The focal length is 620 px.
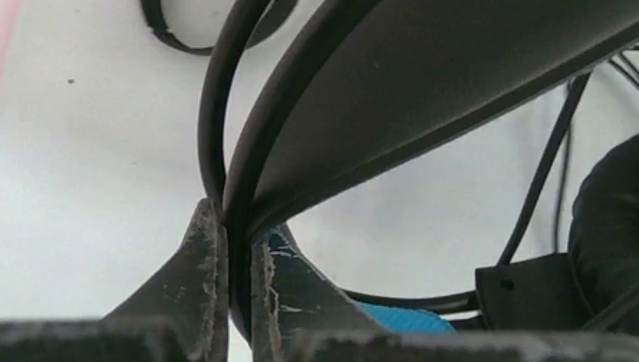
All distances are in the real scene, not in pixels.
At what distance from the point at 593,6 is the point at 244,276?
0.071 m

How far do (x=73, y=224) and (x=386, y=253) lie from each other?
290mm

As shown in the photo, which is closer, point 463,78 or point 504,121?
point 463,78

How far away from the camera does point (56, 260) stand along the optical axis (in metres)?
0.548

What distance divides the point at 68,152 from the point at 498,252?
38.2cm

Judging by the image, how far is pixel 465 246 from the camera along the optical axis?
1.350 ft

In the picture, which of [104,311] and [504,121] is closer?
[504,121]

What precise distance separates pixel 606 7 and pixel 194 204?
42.2 cm

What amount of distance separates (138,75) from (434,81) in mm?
463

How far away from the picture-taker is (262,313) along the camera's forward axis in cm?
8.4

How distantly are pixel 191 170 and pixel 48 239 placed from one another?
17.0 cm

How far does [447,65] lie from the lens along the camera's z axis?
0.350ft

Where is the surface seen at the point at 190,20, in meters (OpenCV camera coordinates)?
(-0.111, -0.136, 0.509)

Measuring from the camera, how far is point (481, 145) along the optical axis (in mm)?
411

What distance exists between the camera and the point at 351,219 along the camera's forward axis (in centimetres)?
44.3

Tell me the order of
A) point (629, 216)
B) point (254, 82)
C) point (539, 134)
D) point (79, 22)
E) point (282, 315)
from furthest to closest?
point (79, 22) → point (254, 82) → point (539, 134) → point (629, 216) → point (282, 315)

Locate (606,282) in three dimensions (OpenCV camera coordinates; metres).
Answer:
(0.087, 0.031, 0.202)

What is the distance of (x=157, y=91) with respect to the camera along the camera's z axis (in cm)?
51.7

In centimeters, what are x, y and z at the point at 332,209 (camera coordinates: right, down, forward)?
(0.8, 1.9, 44.8)

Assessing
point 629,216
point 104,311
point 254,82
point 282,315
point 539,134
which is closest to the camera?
point 282,315

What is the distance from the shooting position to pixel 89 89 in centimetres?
54.8

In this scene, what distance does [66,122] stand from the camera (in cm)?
55.6

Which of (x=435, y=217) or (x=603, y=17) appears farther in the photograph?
(x=435, y=217)
